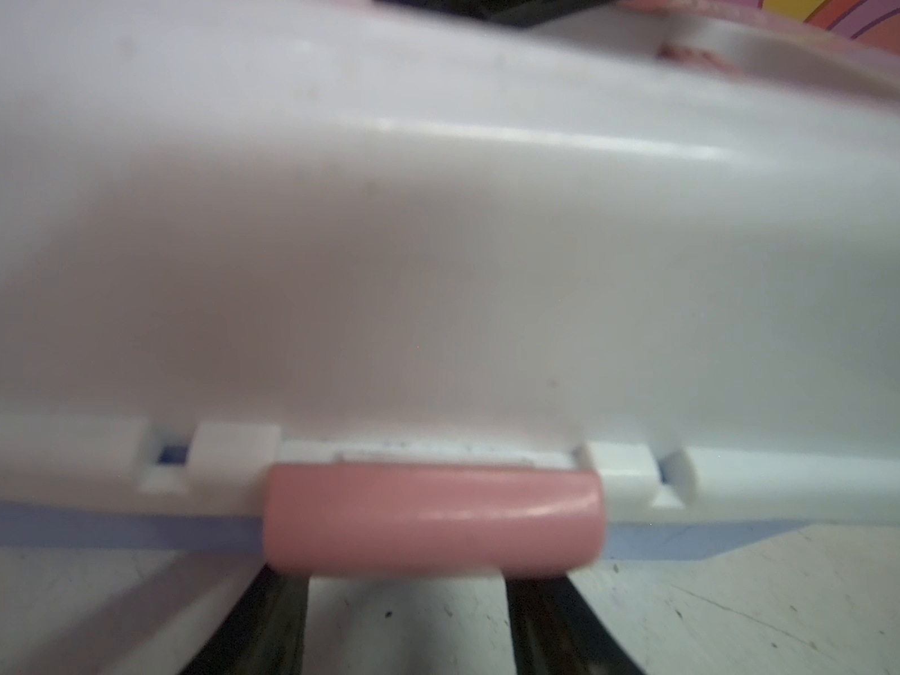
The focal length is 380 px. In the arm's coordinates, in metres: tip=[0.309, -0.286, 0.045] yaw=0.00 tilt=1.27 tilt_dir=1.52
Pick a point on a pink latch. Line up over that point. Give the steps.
Pink latch: pixel (428, 518)
Where the gripper would land: (401, 549)
Gap right in the picture ≈ -0.004 m
Gap up in the picture ≈ -0.012 m (measured in the arm's xy plane; from this camera angle, the point appears above the landing spot)
Picture right, in the arm's axes = (cos(yaw), sin(yaw)) = (cos(0.00), sin(0.00)) = (1.000, 0.000)
Picture up, in the arm's axes = (-sin(yaw), cos(yaw)) = (0.000, 1.000)
Move = gap right * picture right + gap up * picture up = -0.004 * (1.000, 0.000) + (-0.012) * (0.000, 1.000) = (-0.004, -0.012) m
New position = tip + move = (0.309, -0.286) + (-0.004, -0.012) = (0.305, -0.298) m
Length of the move = sqrt((-0.004)^2 + (-0.012)^2) = 0.013 m
Already lined up (within 0.02 m)? 0.013 < 0.02, so yes
